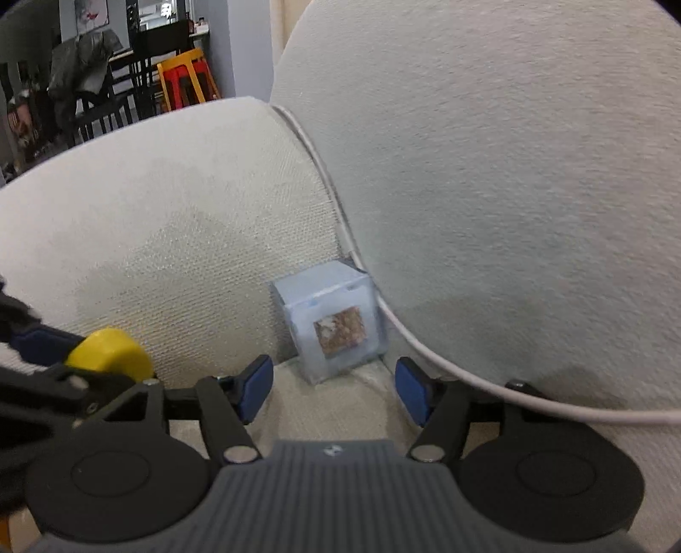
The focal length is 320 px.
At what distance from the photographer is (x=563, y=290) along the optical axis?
0.072 metres

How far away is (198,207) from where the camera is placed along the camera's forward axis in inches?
6.59

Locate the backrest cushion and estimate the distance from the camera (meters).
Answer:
[511, 170], 0.083 meters

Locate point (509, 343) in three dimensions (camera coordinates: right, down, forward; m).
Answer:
(0.056, 0.018, 0.092)

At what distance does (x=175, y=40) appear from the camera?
1367 millimetres

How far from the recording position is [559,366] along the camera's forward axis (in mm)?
74

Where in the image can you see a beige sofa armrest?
[149, 238]

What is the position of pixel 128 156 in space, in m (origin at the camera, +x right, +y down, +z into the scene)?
(-0.154, -0.097, 0.183)

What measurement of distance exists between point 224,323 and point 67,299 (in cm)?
9.7

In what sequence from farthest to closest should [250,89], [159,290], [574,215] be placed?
1. [250,89]
2. [159,290]
3. [574,215]

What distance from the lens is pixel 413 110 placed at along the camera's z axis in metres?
0.116

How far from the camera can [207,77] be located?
4.663ft

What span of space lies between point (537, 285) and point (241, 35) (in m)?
1.507

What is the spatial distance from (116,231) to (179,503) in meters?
0.164

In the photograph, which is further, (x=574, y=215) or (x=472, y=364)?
(x=472, y=364)

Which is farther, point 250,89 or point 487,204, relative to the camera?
point 250,89

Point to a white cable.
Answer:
[426,353]

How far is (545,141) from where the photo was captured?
0.070 metres

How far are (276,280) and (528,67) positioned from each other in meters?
0.149

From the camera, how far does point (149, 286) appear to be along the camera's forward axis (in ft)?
0.484

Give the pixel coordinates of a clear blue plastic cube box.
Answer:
(332,321)
